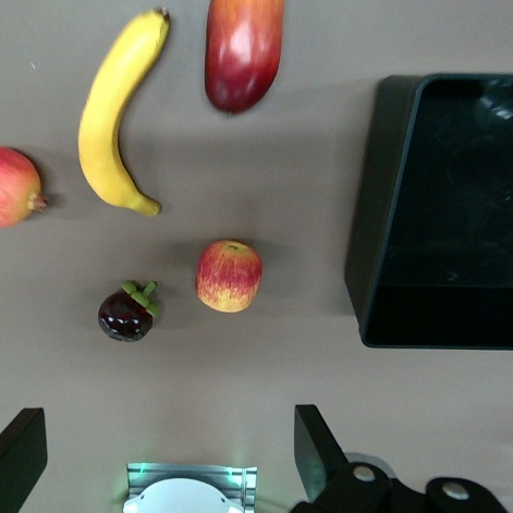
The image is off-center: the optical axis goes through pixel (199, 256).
What is the position of the banana in meters, measured from the camera along the axes x forward, y left, z up?
=> (0.384, 0.077, 0.128)
Give the vector from the gripper fingertips to the apple in meters, in the camera frame with x forward, y left, z up.
=> (0.255, -0.039, 0.044)
